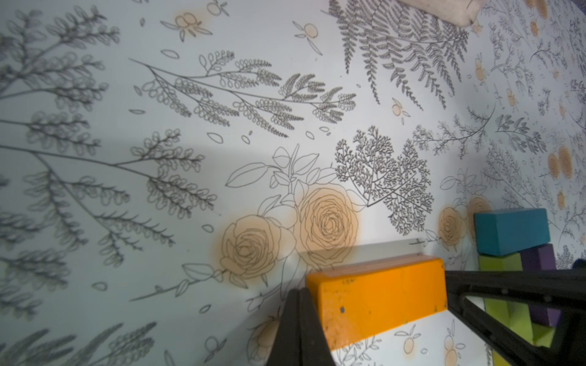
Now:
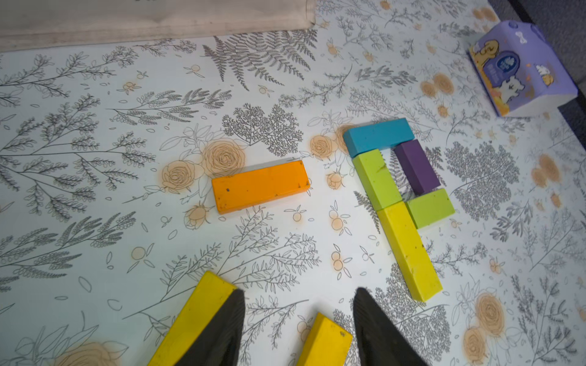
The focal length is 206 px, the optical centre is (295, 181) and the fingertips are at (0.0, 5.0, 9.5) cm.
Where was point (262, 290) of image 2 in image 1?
out of view
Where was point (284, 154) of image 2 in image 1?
[408, 232]
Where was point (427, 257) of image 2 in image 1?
out of view
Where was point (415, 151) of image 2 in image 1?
[551, 263]
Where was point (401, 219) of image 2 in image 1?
out of view
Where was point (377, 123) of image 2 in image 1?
[520, 210]
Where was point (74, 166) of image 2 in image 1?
[27, 190]
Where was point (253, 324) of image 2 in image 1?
out of view
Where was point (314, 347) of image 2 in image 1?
out of view
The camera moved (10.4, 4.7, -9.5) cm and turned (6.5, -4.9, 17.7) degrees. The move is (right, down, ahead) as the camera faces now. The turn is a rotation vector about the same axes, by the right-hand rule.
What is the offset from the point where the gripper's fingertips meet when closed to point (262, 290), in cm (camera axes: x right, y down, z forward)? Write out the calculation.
Match in image 1: out of view, so can't triangulate
Estimated depth ≈ 17.6 cm
Right of the camera ≈ -2.8 cm
Down from the camera ≈ 8.7 cm
From the fingertips = (right, down, depth) - fingertips = (-2.8, 8.7, 17.6) - (0.0, 5.0, 9.5) = (-2.8, 3.7, 8.1) cm
Would the fingertips close on that exact spot? no
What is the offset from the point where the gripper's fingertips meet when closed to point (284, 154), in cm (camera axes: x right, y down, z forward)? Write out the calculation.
Match in image 1: (408, 232)
Lens distortion: small
With the camera's turn undone = (408, 232) rotated by (-6.5, 4.9, -17.7) degrees = (450, 218)
Shift in x = 450 - 284 = 166 px
Pixels from centre = 450 - 295 = 155 px
Depth = (focal length · move right - pixels from centre · move ahead) / shift = (206 · 10.4 - 155 · (-9.5)) / 166 = (2142.4 - (-1472.5)) / 166 = 3614.9 / 166 = 21.8 cm
Right of the camera ≈ -1.1 cm
Down from the camera ≈ -2.7 cm
From the fingertips = (right, down, depth) - fingertips = (-1.1, -2.7, 21.8) - (0.0, 5.0, 9.5) = (-1.1, -7.7, 12.3) cm
Would the fingertips close on that exact spot? no
